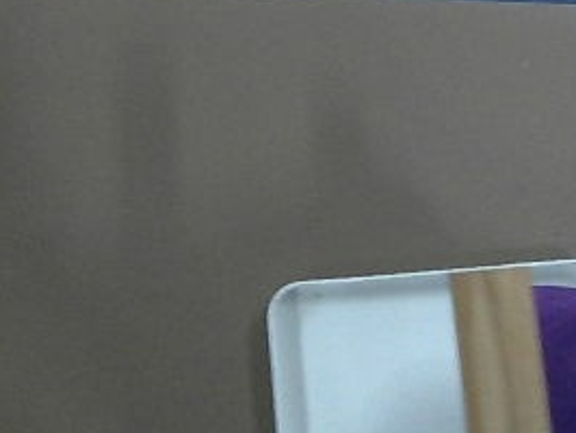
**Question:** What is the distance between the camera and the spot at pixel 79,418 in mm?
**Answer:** 308 mm

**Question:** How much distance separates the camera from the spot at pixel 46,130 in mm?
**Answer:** 313 mm

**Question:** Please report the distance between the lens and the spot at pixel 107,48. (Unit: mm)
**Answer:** 316 mm

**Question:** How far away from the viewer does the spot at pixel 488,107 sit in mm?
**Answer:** 322 mm

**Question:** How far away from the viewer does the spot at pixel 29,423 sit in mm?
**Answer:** 307 mm

